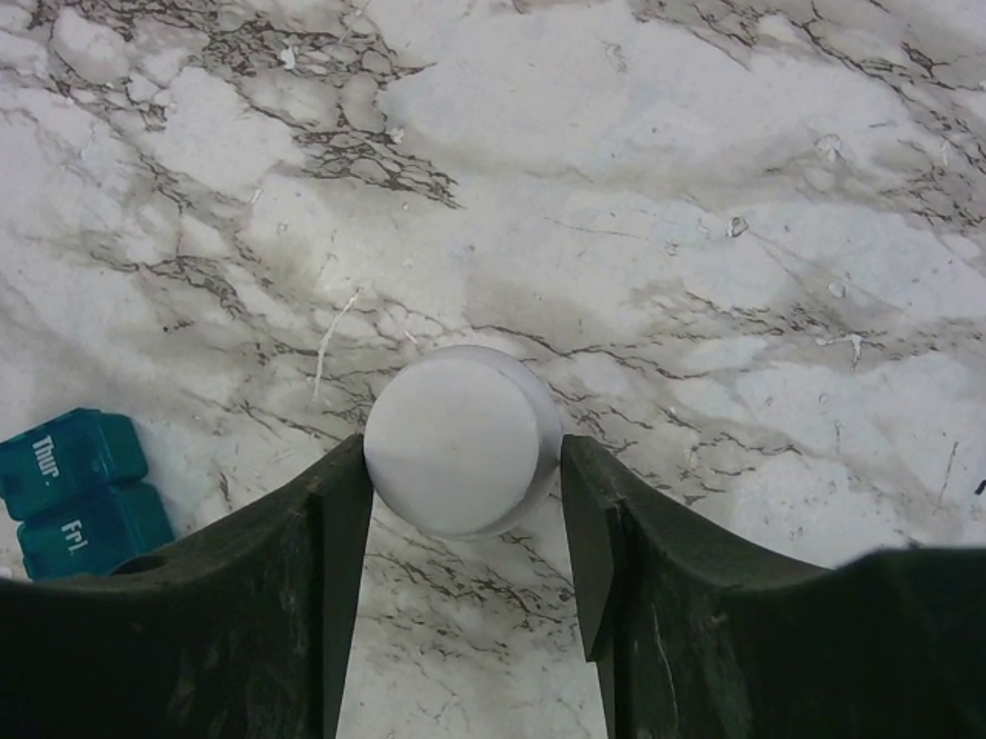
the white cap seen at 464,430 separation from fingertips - 18mm
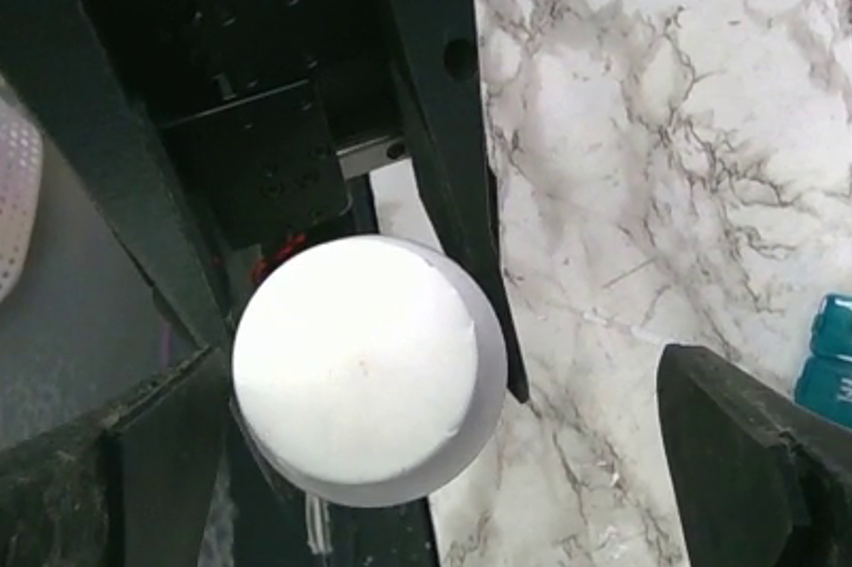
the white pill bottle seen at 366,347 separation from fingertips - 21mm
